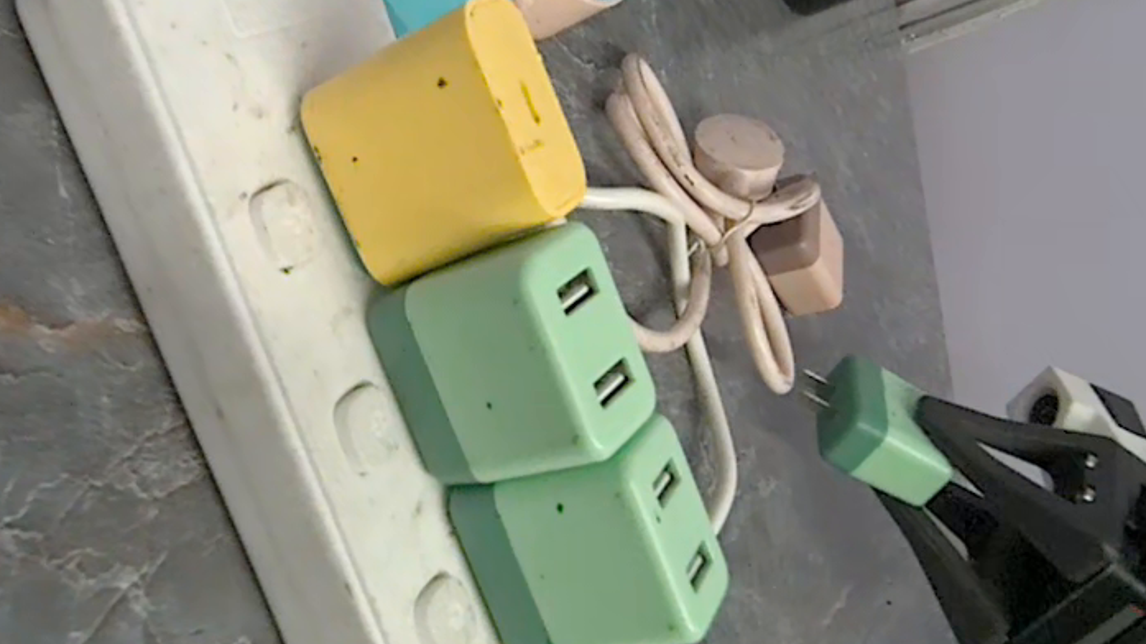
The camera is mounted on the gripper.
**Does the yellow plug span less than 6 centimetres in width?**
Yep.

**In relation to the yellow plug, is the white power strip right or left in the image?**
Left.

**On the screen, to get to the yellow plug, which vertical direction does the white power strip need to take?**
Down.

